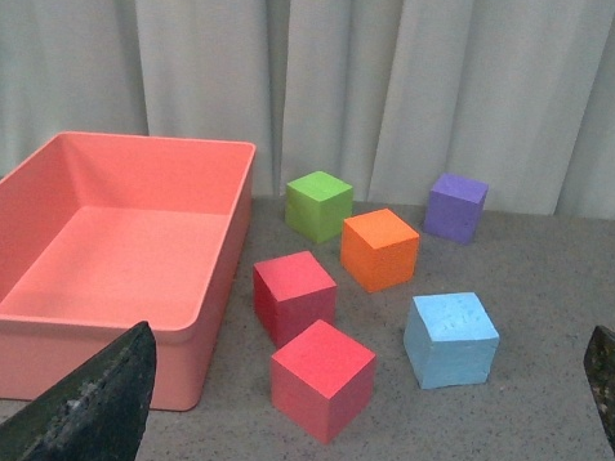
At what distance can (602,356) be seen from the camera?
3.63 inches

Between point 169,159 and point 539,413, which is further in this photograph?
point 169,159

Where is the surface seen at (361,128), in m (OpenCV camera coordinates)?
(0.072, -0.136, 0.688)

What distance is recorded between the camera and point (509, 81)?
2.060 feet

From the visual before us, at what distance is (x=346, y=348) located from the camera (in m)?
0.40

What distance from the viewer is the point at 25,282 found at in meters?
0.55

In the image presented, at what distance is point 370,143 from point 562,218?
294 mm

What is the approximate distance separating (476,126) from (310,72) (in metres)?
0.23

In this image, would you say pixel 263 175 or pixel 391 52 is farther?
pixel 263 175

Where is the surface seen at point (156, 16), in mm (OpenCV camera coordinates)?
(-180, -256, 625)

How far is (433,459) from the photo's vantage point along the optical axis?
1.267 ft

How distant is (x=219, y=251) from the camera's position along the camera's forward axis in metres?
0.44

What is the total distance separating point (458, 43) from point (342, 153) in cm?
20.0

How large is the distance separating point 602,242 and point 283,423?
50.4 centimetres

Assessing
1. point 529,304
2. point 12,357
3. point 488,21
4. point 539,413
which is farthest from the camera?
point 488,21

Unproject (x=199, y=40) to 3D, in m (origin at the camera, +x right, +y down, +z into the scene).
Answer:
(-0.131, -0.230, 0.632)

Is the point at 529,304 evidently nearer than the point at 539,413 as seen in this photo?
No

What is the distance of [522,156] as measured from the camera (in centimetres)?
67.4

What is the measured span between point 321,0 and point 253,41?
0.10 metres

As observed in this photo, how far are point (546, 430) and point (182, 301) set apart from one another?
358mm

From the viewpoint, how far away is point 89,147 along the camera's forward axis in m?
0.64

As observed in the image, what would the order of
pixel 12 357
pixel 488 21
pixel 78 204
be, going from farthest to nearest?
pixel 78 204
pixel 488 21
pixel 12 357

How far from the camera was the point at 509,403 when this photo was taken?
0.44 meters
